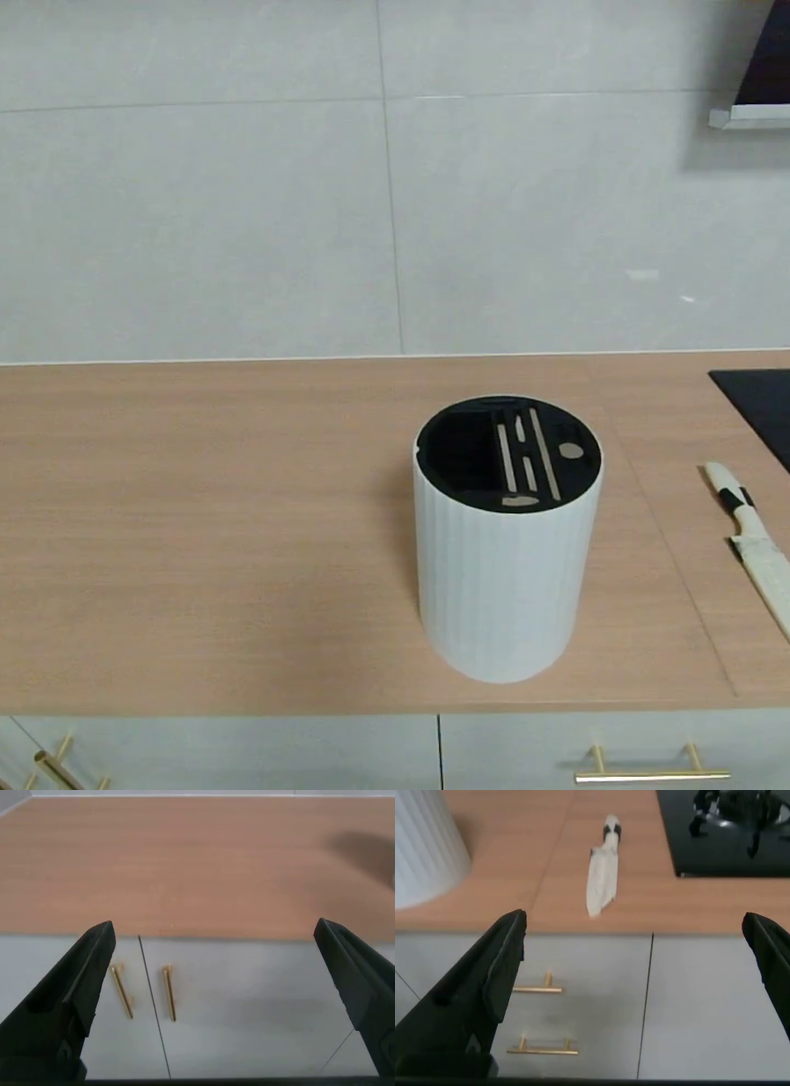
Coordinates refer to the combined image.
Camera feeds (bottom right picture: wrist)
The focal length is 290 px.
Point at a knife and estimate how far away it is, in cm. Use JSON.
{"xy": [602, 876], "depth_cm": 41.2}
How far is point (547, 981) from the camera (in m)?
0.463
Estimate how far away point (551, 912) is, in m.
0.375
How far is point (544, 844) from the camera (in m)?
0.496
